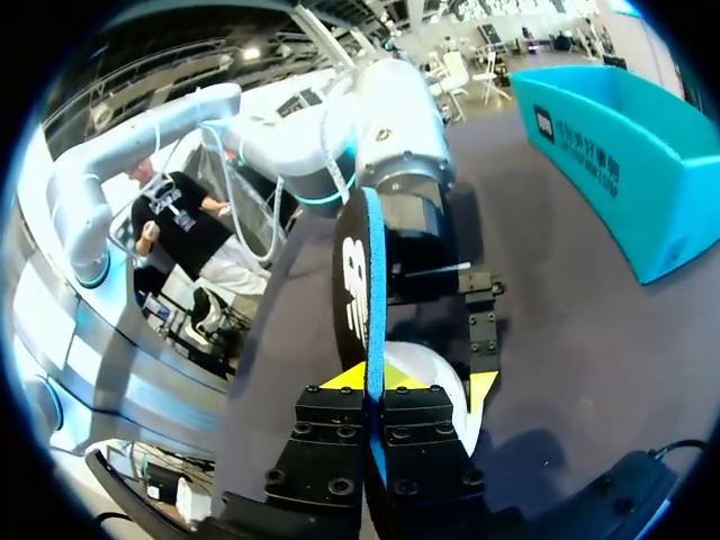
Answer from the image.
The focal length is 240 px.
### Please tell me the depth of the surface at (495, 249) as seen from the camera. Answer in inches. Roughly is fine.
10

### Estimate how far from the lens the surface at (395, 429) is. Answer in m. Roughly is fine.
0.07

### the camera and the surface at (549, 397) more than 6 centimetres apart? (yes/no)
yes

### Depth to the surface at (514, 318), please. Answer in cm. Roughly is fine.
20

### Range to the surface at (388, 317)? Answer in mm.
284

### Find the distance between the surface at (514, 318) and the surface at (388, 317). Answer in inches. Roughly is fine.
6

